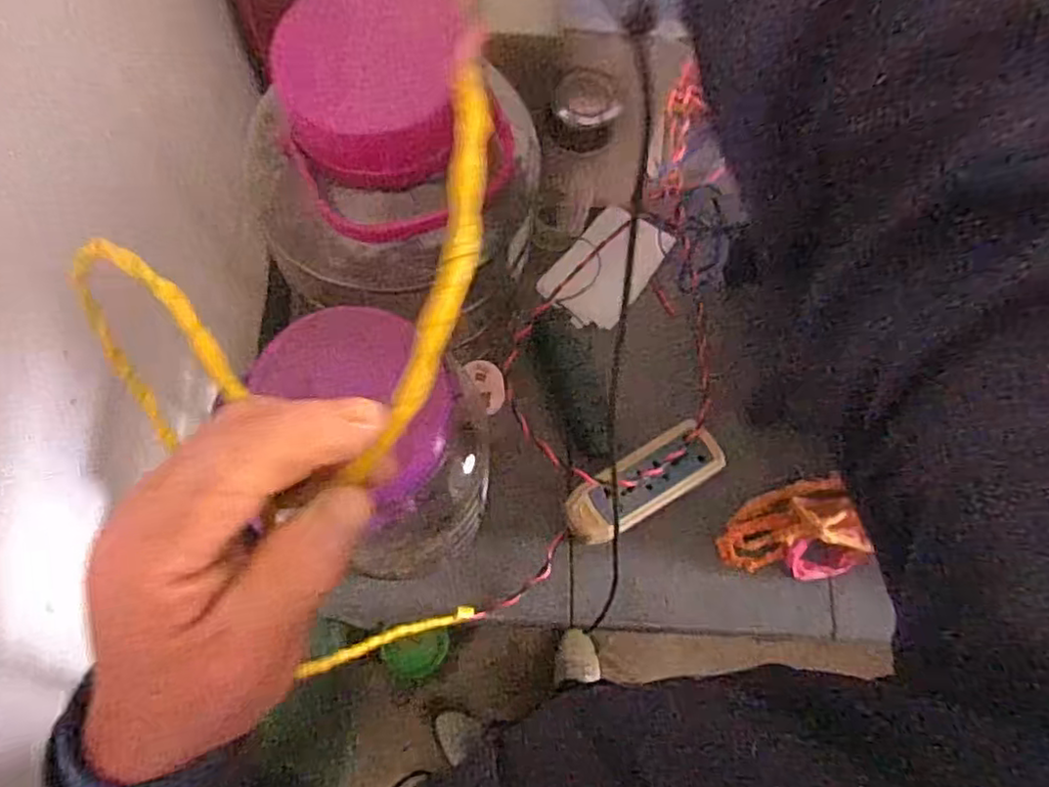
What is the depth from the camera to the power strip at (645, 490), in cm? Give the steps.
Edge pixels: (569, 530), (715, 440)
Physical size parallel to the image plane ≈ 17.3 cm
Size in pixels = √((715 - 569)² + (530 - 440)²) = 172 px
Focal length ≈ 660 px
Distance = focal length · physical size / size in pixels = 660 · 17.3 / 172 = 66.4 cm
